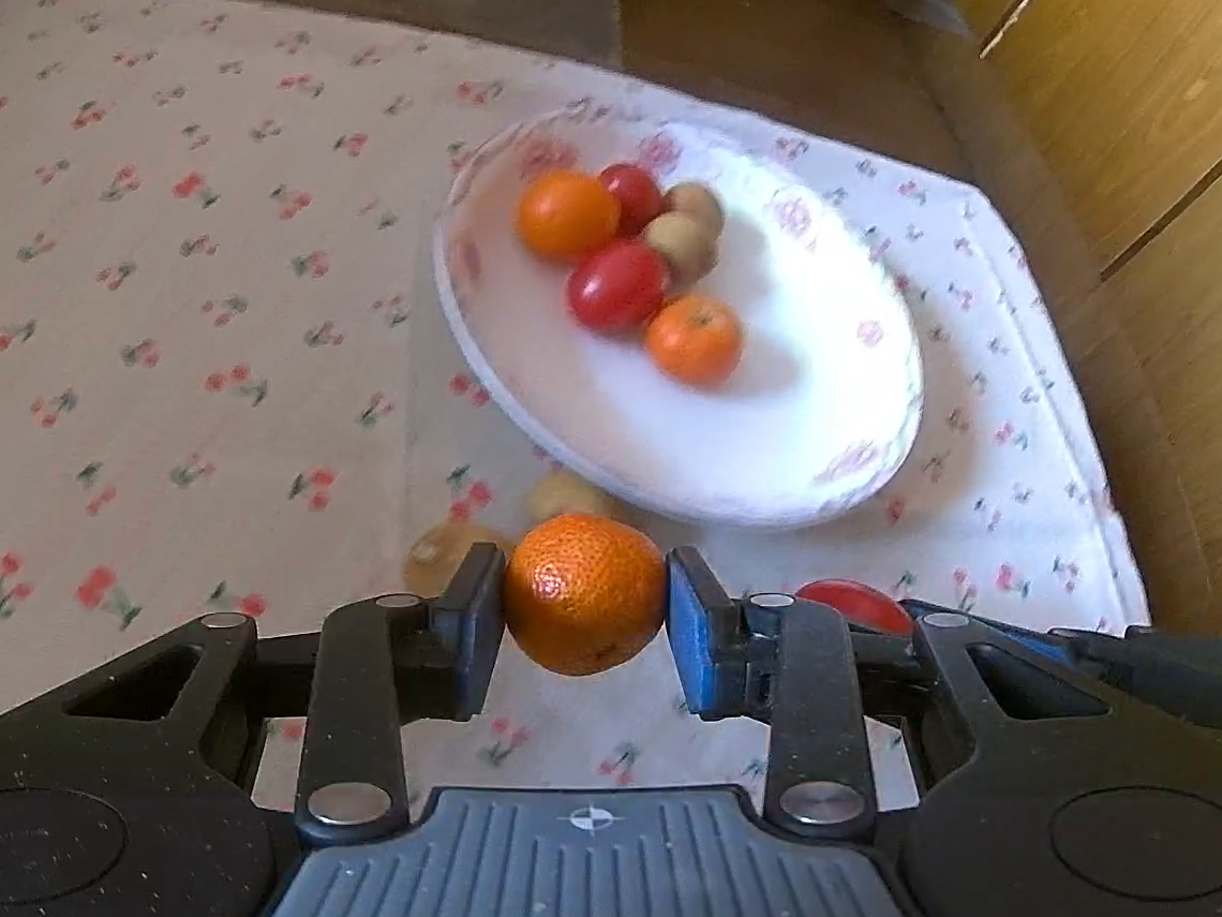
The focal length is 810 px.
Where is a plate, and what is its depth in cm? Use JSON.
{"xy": [807, 450], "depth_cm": 28.0}
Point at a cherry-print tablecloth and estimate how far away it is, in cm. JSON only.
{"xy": [57, 322], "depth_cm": 21.7}
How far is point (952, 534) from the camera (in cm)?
29.7
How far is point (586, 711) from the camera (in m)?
0.216
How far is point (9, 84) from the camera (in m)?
0.259
